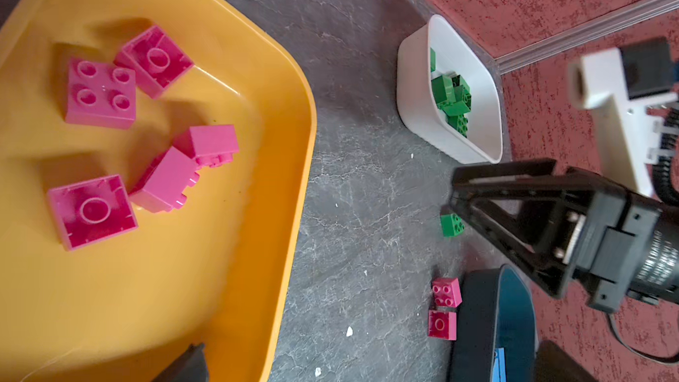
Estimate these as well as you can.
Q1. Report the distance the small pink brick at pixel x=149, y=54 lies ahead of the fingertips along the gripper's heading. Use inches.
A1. 6.6

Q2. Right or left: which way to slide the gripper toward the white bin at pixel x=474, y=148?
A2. right

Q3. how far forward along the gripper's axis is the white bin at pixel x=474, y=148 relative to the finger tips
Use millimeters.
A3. 398

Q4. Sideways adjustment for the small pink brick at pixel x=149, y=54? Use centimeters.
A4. left 14.2

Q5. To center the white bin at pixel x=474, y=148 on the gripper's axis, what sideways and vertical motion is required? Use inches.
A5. right 6.4; down 4.2

